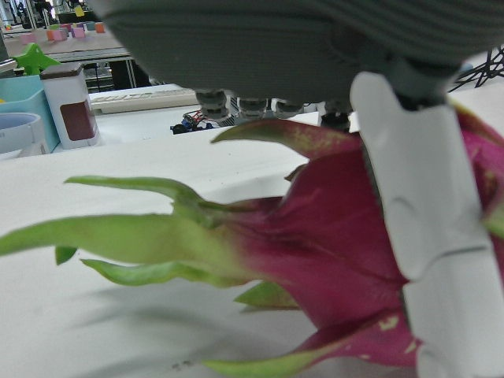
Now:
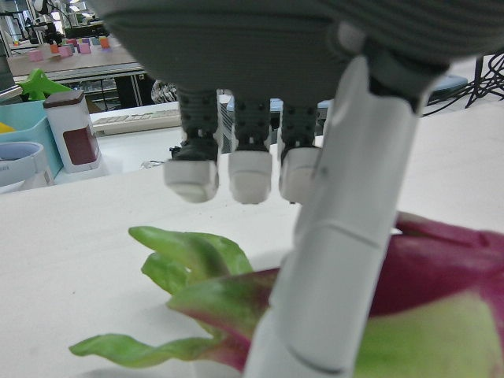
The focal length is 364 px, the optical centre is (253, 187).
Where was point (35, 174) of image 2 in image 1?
[32, 144]
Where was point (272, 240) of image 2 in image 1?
hidden
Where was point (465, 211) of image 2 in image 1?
hidden
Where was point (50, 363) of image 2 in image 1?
[55, 323]
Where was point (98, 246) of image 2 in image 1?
[103, 210]
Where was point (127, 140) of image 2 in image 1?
[125, 119]
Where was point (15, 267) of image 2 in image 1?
[14, 229]
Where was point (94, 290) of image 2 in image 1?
hidden
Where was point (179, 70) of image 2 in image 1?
on the gripper
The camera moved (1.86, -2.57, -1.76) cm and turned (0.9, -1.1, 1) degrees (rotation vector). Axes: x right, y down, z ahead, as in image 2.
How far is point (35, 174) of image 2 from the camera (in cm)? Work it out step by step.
In image 1: (32, 144)
Lens distortion: small
Without the rotation = (32, 144) rotated by (-0.9, 1.1, -1) degrees = (41, 154)
Disparity in y = 154 - 174 = -20 px
Pixels from centre = 154 - 187 = -33 px
Depth = (focal length * move down - pixels from centre * move ahead) / disparity = (364 * (-2.57) - (-33) * (-1.76)) / (-20) = (-935.48 - 58.08) / (-20) = -993.56 / (-20) = 49.7 cm
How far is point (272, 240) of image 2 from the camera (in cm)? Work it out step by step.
In image 1: hidden, so can't triangulate
Depth ≈ 30.5 cm
